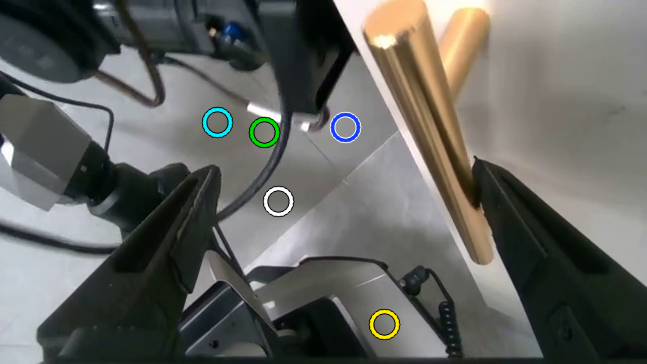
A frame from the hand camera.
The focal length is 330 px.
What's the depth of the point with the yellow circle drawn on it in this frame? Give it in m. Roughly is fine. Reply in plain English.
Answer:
Seen from the camera, the point with the yellow circle drawn on it lies at a depth of 0.54m.
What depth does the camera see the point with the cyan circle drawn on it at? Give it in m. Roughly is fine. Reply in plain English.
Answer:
The distance from the camera to the point with the cyan circle drawn on it is 0.69m.
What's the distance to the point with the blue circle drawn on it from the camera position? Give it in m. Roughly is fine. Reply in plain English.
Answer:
The distance between the lens and the point with the blue circle drawn on it is 0.82m.
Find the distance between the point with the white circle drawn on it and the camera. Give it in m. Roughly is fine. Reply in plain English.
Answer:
The range from the camera to the point with the white circle drawn on it is 0.91m.
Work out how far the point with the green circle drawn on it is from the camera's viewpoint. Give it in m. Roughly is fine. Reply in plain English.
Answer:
The point with the green circle drawn on it sits 0.74m from the camera.
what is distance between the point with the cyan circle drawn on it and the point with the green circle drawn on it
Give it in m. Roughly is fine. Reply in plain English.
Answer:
The straight-line distance between the point with the cyan circle drawn on it and the point with the green circle drawn on it is 0.11m.
